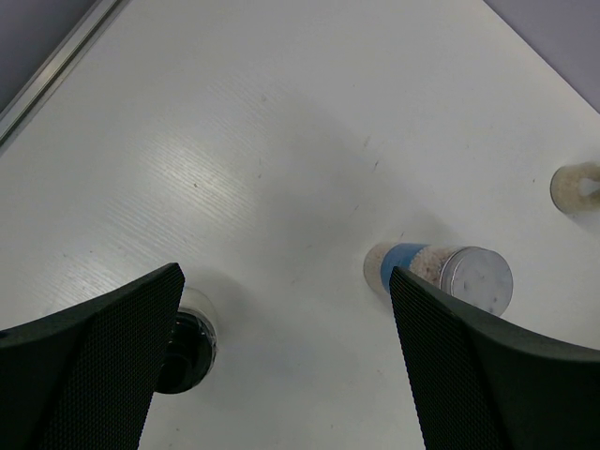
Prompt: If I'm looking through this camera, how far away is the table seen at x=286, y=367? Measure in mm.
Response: 380

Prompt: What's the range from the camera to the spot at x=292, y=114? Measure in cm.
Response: 38.4

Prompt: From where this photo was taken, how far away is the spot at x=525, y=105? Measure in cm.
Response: 45.9

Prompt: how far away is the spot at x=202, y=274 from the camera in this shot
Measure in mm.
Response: 361

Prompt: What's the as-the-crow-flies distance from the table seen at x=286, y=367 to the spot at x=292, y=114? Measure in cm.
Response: 26.3

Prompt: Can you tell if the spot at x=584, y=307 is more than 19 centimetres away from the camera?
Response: Yes

